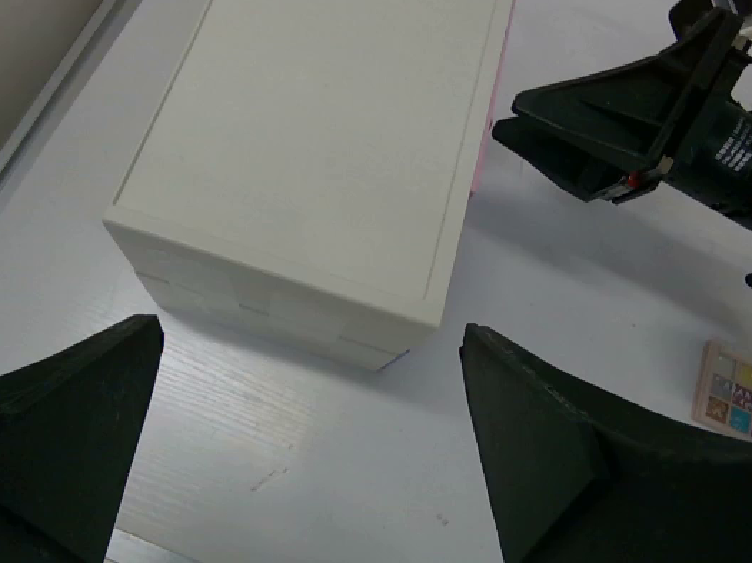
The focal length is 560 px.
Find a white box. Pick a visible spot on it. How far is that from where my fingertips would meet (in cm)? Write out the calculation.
Where the fingertips would meet: pixel (307, 334), depth ≈ 14.9 cm
White box: pixel (290, 202), depth ≈ 27.7 cm
Ahead = object depth - fingertip depth = 27.7 - 14.9 = 12.8 cm
Right of the fingertips ≈ -1.3 cm
Down from the fingertips ≈ -5.1 cm
Distance = √(ahead² + right² + down²) = √(12.8² + (-1.3)² + (-5.1)²) = 13.8 cm
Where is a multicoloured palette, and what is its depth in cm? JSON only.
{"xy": [741, 397], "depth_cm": 44.4}
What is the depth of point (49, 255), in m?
0.418
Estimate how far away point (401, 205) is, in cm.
28.3
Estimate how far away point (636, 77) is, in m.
0.312
